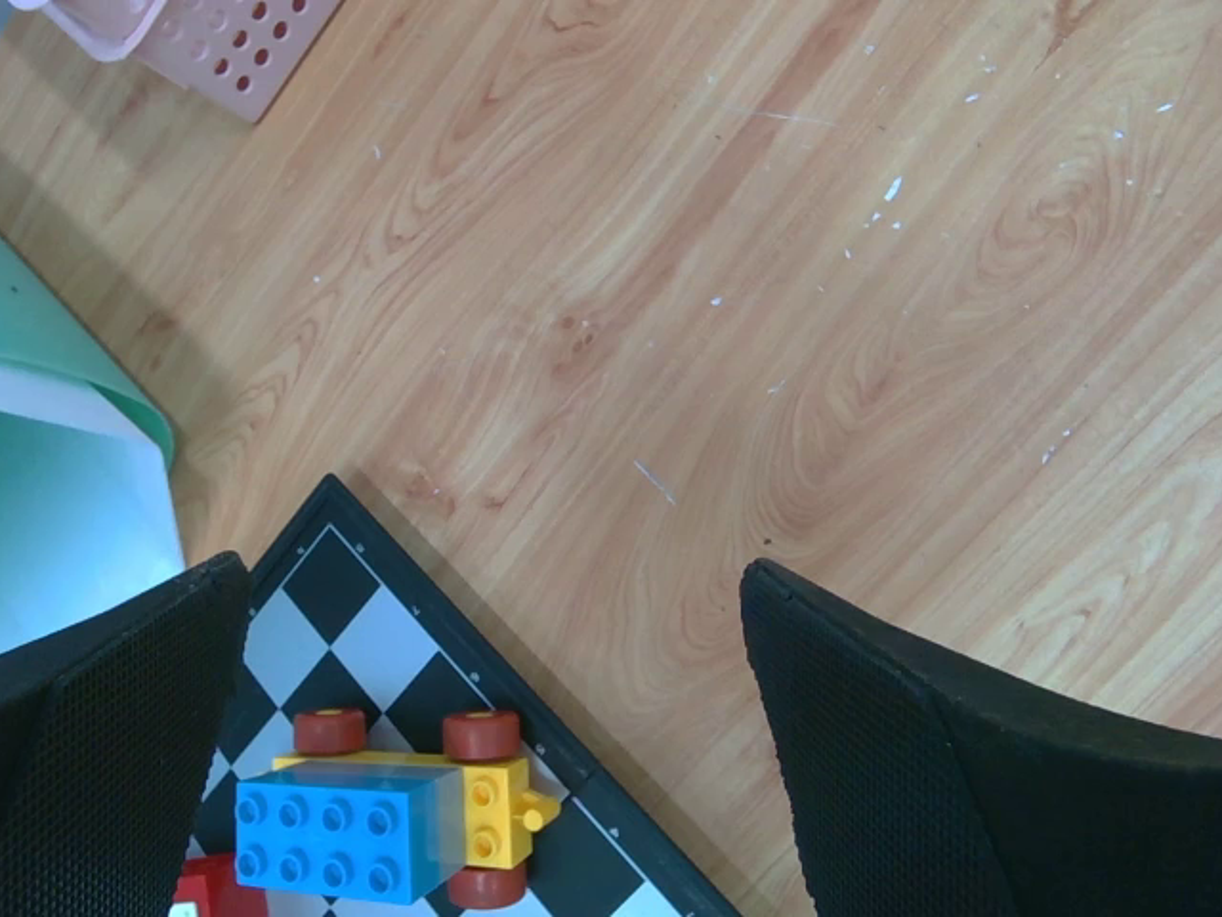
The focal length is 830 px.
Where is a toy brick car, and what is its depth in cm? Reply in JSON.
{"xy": [371, 826], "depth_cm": 24.1}
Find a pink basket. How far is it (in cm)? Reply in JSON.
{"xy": [226, 46], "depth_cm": 36.4}
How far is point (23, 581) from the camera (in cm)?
42.8
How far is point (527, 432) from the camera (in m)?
0.33
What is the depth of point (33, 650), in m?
0.10
